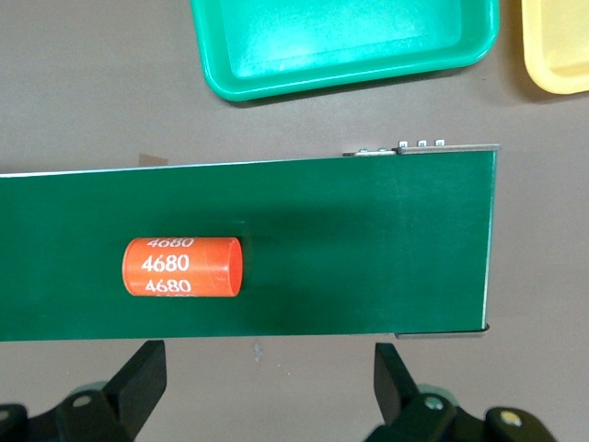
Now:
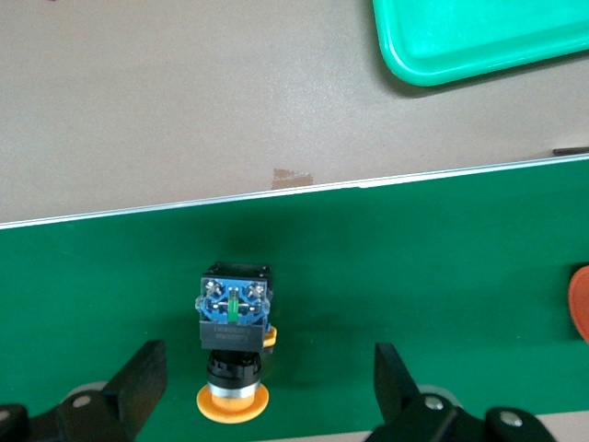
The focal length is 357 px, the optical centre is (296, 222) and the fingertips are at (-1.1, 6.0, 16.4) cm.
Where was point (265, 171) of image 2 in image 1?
[133, 154]
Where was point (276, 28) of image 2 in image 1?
[139, 49]
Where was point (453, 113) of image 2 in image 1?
[267, 121]
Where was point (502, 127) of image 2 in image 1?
[304, 134]
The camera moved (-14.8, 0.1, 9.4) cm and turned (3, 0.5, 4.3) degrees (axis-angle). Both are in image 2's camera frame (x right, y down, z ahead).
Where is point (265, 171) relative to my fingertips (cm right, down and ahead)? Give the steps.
In image 1: (133, 154)
Lens distortion: small
Without the rotation = (133, 154) rotated by (-3, -0.5, -4.3) degrees = (127, 185)
Parallax in x = 127 - 265 = -138 px
Pixels from centre = 127 - 296 = -169 px
Depth = (focal length × move right - pixels from centre × move ahead) / parallax = (357 × (-14.8) - (-169) × 9.4) / (-138) = (-5283.6 - (-1588.6)) / (-138) = -3695 / (-138) = 26.8 cm
Right of the camera = (x - centre x) × depth / focal length = (265 - 296) × 26.8 / 357 = -2.3 cm
Down from the camera = (y - centre y) × depth / focal length = (171 - 222) × 26.8 / 357 = -3.8 cm
From the fingertips = (right, down, depth) - fingertips = (-2.3, -3.8, 26.8) - (-1.1, 6.0, 16.4) = (-1.2, -9.8, 10.4) cm
Would the fingertips close on that exact spot? no
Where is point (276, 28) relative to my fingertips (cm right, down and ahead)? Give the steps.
In image 1: (139, 49)
Lens distortion: small
Without the rotation = (139, 49) rotated by (-3, -0.5, -4.3) degrees = (127, 83)
Parallax in x = 127 - 276 = -149 px
Pixels from centre = 127 - 296 = -169 px
Depth = (focal length × move right - pixels from centre × move ahead) / parallax = (357 × (-14.8) - (-169) × 9.4) / (-149) = (-5283.6 - (-1588.6)) / (-149) = -3695 / (-149) = 24.8 cm
Right of the camera = (x - centre x) × depth / focal length = (276 - 296) × 24.8 / 357 = -1.4 cm
Down from the camera = (y - centre y) × depth / focal length = (28 - 222) × 24.8 / 357 = -13.5 cm
From the fingertips = (right, down, depth) - fingertips = (-1.4, -13.5, 24.8) - (-1.1, 6.0, 16.4) = (-0.3, -19.5, 8.4) cm
Would the fingertips close on that exact spot? no
